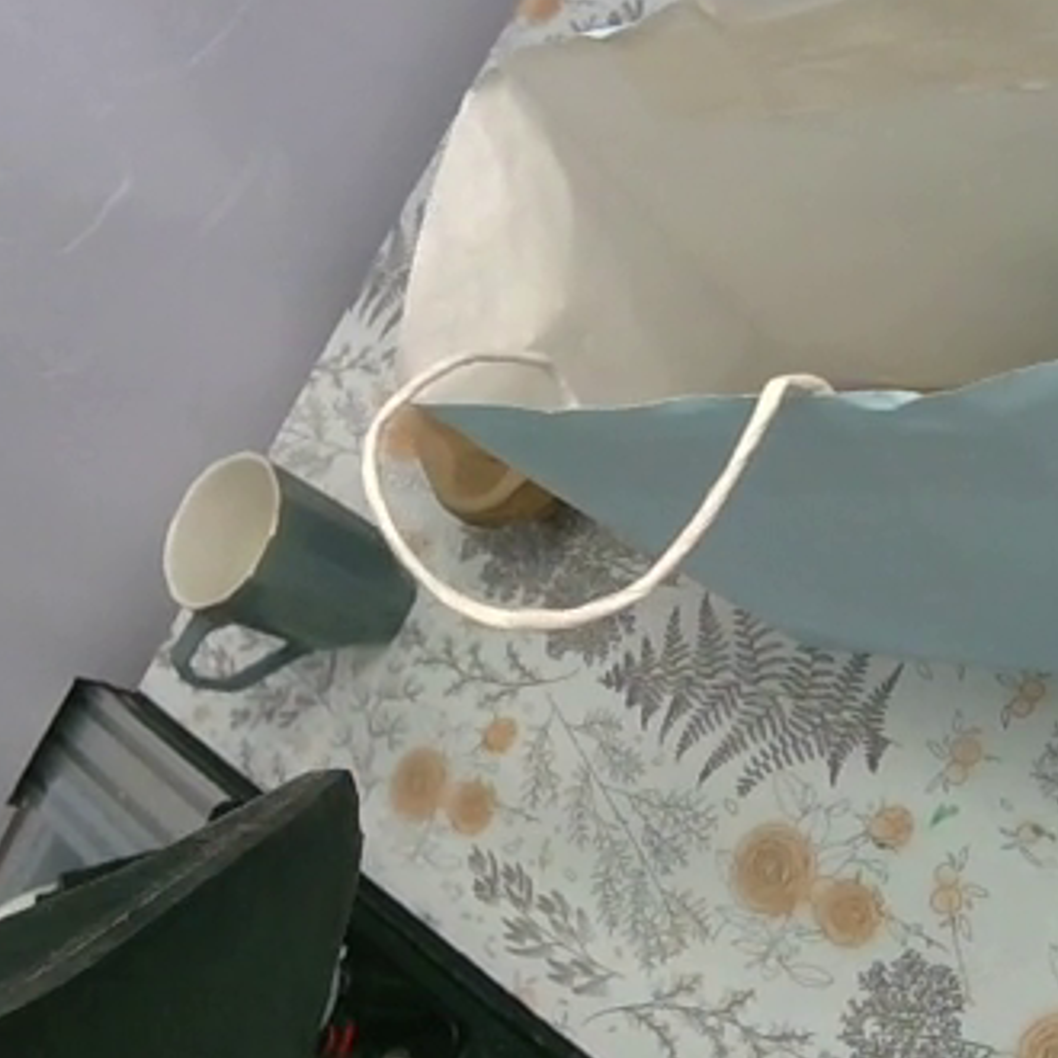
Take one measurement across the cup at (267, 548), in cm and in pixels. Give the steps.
True span ≈ 11.0 cm
Opposite edges: (237, 457), (302, 655)
Span in pixels = √((302 - 237)² + (655 - 457)²) = 208 px
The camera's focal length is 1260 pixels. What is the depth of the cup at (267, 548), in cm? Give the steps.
Depth = focal length · true span / span in pixels = 1260 · 11.0 / 208 = 66.6 cm
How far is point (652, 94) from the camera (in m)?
0.376
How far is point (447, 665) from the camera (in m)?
0.678
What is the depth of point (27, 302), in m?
0.710
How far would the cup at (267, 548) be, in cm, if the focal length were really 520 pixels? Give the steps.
Depth = focal length · true span / span in pixels = 520 · 11.0 / 208 = 27.5 cm
